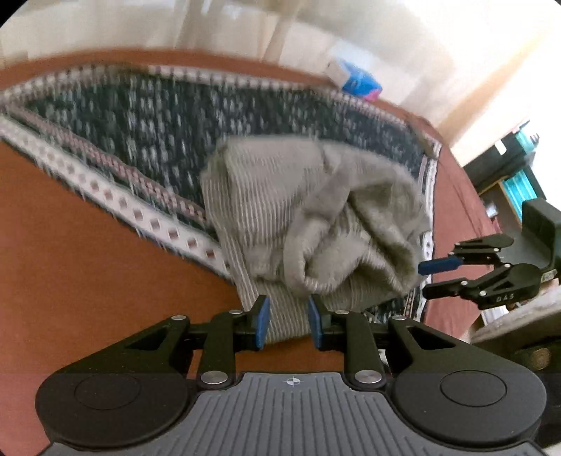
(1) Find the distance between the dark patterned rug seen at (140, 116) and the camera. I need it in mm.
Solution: 263
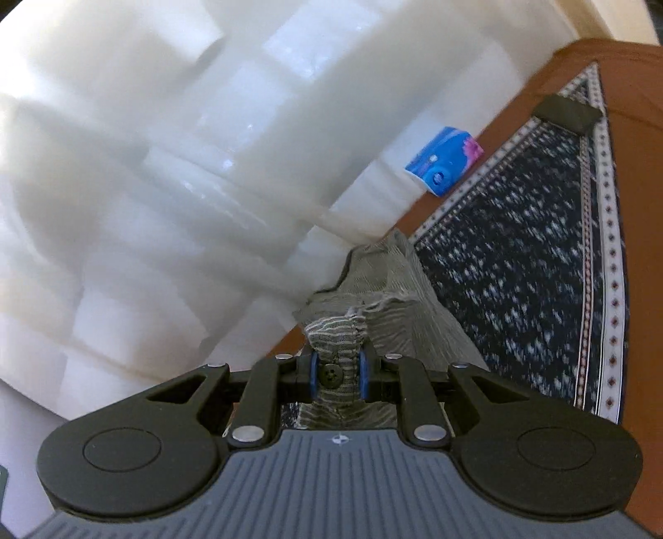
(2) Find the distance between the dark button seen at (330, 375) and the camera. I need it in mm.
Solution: 129
